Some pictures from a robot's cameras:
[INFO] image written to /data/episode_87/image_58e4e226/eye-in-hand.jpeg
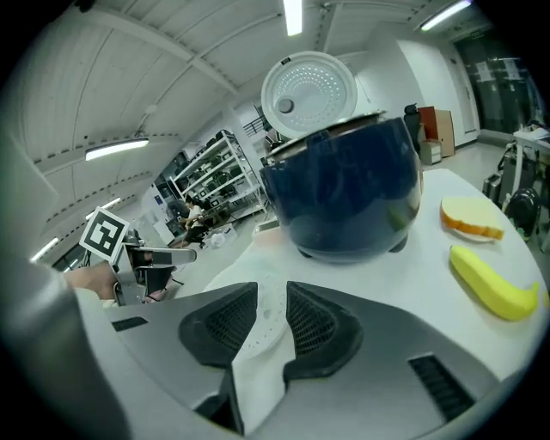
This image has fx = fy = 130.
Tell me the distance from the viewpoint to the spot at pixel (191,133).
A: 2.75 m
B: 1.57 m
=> A
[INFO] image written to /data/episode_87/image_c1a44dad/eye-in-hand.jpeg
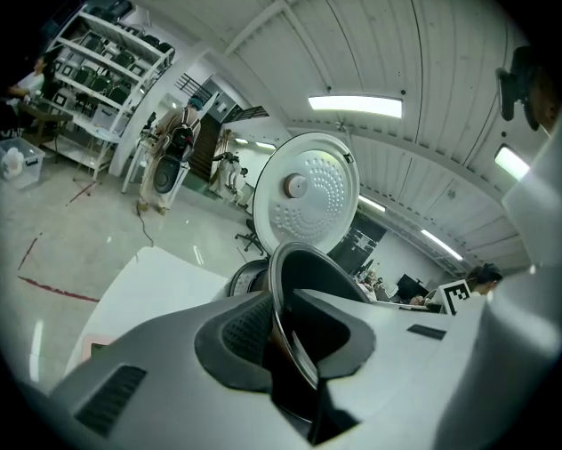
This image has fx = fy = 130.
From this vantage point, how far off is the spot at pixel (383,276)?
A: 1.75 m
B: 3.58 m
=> B
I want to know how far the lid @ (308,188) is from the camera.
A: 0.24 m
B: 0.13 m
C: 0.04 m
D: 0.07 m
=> A
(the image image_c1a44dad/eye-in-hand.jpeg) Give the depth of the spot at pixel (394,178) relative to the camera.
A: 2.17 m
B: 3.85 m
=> A
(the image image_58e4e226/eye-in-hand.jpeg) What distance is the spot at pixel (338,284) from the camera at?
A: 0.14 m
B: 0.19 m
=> B
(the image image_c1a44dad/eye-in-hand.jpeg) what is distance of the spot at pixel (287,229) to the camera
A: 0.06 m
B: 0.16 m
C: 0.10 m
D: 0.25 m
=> D
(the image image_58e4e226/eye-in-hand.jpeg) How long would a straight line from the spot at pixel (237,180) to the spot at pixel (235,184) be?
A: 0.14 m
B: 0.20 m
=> A
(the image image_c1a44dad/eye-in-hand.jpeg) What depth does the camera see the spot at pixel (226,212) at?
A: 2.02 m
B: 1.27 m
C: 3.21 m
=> C
